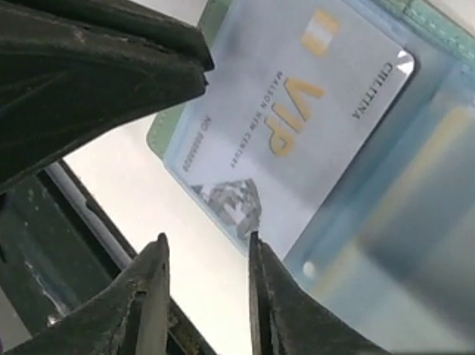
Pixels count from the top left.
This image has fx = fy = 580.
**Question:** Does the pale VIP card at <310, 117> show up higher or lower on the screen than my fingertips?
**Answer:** higher

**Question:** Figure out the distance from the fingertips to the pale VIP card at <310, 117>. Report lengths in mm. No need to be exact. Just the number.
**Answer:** 51

